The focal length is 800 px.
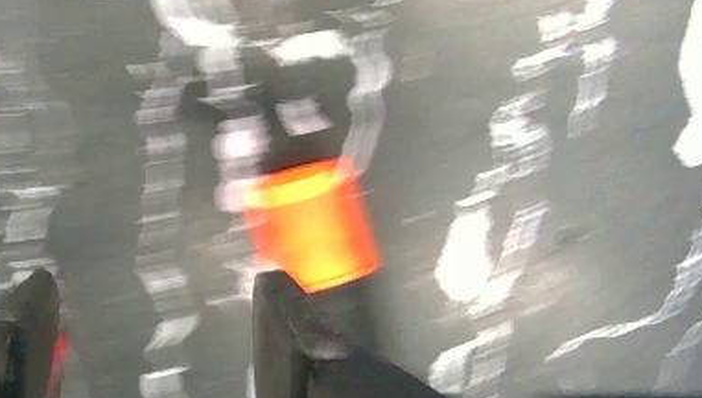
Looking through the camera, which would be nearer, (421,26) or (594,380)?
(421,26)

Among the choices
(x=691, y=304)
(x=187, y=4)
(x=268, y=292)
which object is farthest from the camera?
(x=691, y=304)

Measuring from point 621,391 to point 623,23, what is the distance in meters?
0.109

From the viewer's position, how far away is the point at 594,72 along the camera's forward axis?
0.232 metres

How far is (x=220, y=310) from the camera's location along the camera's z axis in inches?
9.86

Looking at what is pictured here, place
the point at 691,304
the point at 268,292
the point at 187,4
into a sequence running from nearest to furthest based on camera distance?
the point at 268,292 < the point at 187,4 < the point at 691,304

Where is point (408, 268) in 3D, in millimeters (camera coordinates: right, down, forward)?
(16, 21, 247)

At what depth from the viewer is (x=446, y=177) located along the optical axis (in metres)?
0.239

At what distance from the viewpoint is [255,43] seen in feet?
0.750

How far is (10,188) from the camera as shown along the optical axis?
0.239 metres

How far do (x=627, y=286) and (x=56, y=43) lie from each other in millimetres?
182

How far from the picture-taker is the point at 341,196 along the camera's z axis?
23.2 cm

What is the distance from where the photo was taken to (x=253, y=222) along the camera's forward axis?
243mm

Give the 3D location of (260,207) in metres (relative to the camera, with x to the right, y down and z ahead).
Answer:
(-0.028, 0.003, 0.241)

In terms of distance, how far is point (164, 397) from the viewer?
0.259 metres

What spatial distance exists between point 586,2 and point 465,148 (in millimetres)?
49

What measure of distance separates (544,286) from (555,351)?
2.1 centimetres

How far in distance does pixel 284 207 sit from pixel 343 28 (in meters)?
0.053

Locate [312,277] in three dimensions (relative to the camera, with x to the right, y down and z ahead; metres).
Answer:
(-0.012, 0.022, 0.229)

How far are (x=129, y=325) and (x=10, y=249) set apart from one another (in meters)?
0.046

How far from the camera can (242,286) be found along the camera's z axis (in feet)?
0.816

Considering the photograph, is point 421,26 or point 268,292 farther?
point 421,26

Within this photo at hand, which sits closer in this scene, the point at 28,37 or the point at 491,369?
the point at 28,37
